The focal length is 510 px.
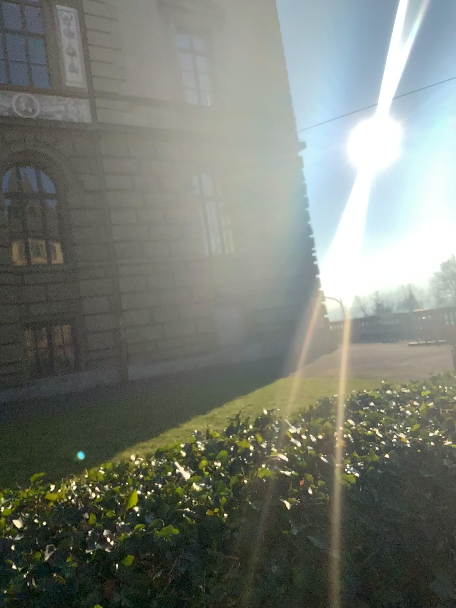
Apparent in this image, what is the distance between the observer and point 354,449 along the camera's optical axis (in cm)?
171

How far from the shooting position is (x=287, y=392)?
254 cm

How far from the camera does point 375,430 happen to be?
1.85m

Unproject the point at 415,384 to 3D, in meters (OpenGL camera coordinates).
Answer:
(0.87, -0.40, -2.35)

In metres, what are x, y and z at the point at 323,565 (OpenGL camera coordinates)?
(0.25, -0.69, -1.31)

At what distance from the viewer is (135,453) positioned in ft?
5.85

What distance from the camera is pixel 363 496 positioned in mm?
1490

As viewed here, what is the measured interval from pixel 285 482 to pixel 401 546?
0.36 meters

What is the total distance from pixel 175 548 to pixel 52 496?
0.42 meters

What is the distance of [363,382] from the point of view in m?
2.50

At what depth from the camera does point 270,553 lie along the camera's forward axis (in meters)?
1.30

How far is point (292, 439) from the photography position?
1818 millimetres

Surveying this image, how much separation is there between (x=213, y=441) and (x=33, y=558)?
780 mm

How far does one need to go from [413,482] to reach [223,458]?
1.97ft

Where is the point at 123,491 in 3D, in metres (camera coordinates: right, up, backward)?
(-0.29, -0.55, -1.45)

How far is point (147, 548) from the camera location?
4.03 ft
